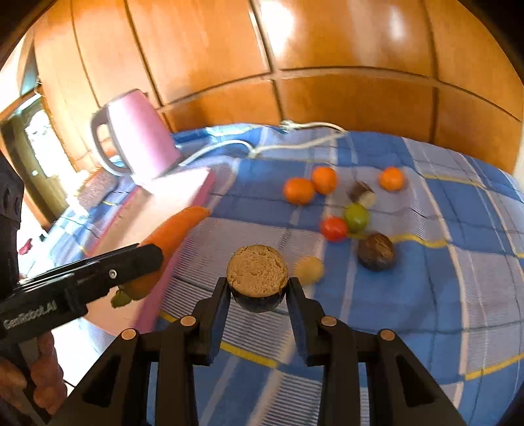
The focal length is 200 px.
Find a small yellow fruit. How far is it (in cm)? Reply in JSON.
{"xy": [309, 269], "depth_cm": 17.8}
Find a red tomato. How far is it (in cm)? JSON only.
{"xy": [333, 228], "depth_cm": 20.2}
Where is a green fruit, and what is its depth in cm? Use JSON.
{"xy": [356, 217], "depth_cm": 20.1}
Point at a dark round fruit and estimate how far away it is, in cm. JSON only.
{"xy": [375, 251], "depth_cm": 16.9}
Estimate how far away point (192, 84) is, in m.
0.437
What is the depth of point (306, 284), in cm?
18.2
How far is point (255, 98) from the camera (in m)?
0.430
